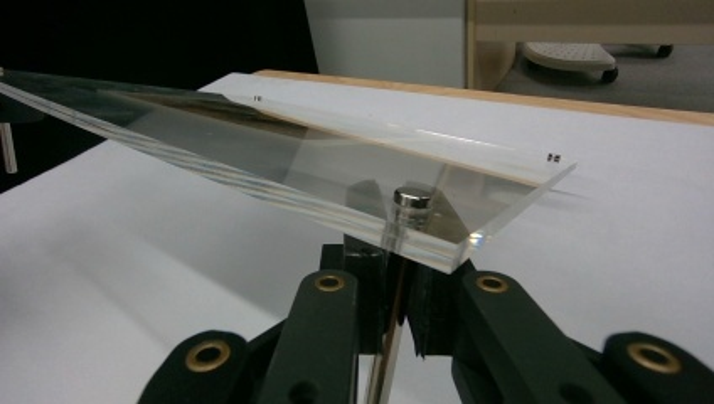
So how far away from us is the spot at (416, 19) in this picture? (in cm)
Roughly 137.0 centimetres
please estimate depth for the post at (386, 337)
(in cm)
Roughly 8.5 centimetres
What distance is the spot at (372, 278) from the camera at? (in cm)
Roughly 8.0 centimetres
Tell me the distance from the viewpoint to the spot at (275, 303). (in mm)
Roughly 239 millimetres
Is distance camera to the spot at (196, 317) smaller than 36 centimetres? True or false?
True
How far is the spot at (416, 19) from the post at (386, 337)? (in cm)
Roughly 148.8 centimetres
